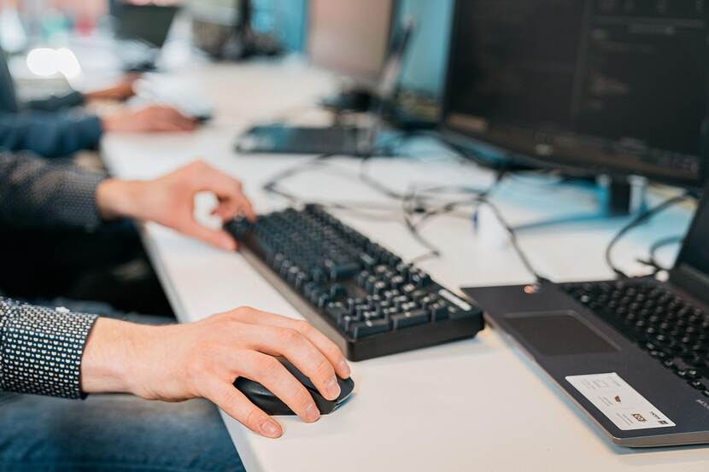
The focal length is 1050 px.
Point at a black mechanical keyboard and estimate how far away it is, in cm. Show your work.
Position in the image: (353, 284)
Edges: (227, 223), (473, 335)
Size in pixels = √((473 - 227)² + (335 - 223)²) = 270 px
Real size ≈ 27.7 cm
Depth = focal length · real size / size in pixels = 1050 · 27.7 / 270 = 107.7 cm
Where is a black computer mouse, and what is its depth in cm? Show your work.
Position in the image: (283, 408)
Edges: (234, 386), (351, 393)
Size in pixels = √((351 - 234)² + (393 - 386)²) = 117 px
Real size ≈ 10.3 cm
Depth = focal length · real size / size in pixels = 1050 · 10.3 / 117 = 92.4 cm
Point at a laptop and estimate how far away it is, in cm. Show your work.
Position in the image: (335, 134)
Edges: (239, 151), (413, 28)
Size in pixels = √((413 - 239)² + (151 - 28)²) = 213 px
Real size ≈ 35.7 cm
Depth = focal length · real size / size in pixels = 1050 · 35.7 / 213 = 176.0 cm
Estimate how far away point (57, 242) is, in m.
1.79
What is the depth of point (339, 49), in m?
2.05
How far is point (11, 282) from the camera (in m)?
1.68
